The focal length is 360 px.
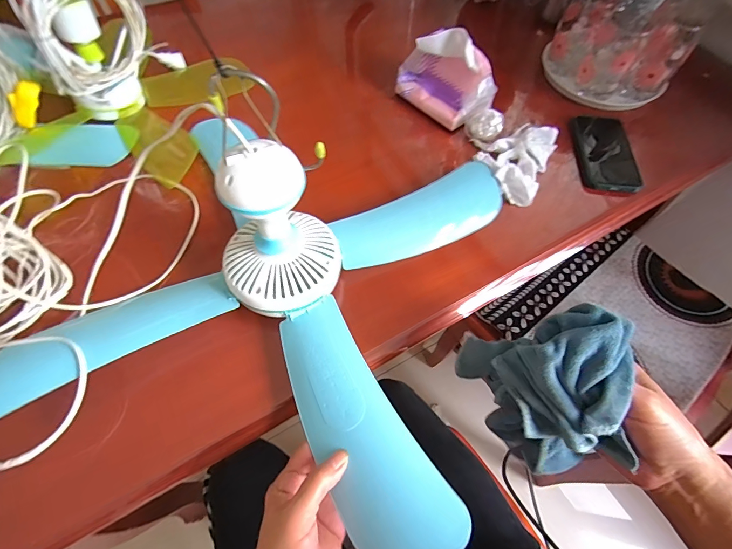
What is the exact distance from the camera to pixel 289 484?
0.282 meters

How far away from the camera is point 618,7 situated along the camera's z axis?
1.594ft

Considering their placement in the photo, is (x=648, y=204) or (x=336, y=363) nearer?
(x=336, y=363)

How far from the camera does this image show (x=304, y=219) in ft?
1.252

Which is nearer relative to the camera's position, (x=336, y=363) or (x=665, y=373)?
(x=336, y=363)

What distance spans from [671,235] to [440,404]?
80.9 centimetres

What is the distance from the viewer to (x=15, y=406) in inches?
11.58

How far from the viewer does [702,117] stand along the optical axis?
2.176ft

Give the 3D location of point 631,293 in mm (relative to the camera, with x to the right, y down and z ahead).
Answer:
(518, 37, 712)

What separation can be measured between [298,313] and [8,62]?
1.544 feet

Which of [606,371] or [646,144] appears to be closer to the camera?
[606,371]

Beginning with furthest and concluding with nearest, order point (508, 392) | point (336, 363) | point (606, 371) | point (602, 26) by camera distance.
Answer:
point (602, 26) → point (336, 363) → point (508, 392) → point (606, 371)

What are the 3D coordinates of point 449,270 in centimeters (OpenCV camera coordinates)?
(10.8, -0.5, 47.3)

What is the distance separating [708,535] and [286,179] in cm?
39.3

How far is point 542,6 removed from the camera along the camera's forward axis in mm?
644

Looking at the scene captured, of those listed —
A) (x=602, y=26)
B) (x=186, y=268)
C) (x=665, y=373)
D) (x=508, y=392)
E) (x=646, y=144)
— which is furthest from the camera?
(x=646, y=144)

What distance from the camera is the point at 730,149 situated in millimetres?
694

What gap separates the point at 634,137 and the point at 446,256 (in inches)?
23.82

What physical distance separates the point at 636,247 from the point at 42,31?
39.32 inches

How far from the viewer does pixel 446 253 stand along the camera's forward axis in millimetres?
471

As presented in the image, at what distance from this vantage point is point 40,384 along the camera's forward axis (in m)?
0.302

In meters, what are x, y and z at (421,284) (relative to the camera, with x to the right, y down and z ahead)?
(0.072, 0.013, 0.476)

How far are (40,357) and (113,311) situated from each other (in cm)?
6.4
